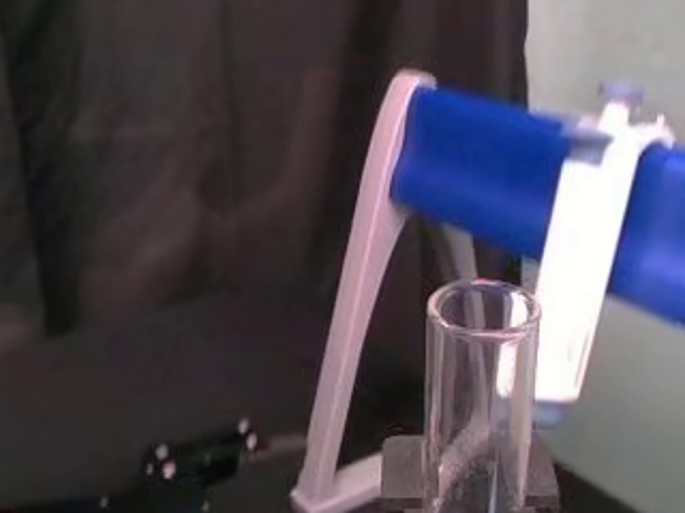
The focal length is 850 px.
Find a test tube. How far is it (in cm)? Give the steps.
Pixel: (476, 428)
Edge pixels: (425, 458), (528, 461)
Apparent span = sqrt((528 - 425)**2 + (461 - 458)**2) = 103 px
Physical span ~ 1.6 cm
Distance from the camera = focal length * physical span / apparent span = 850 * 1.6 / 103 = 13.2 cm
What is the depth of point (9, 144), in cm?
68.7
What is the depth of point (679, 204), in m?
0.34
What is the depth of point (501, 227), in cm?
42.6
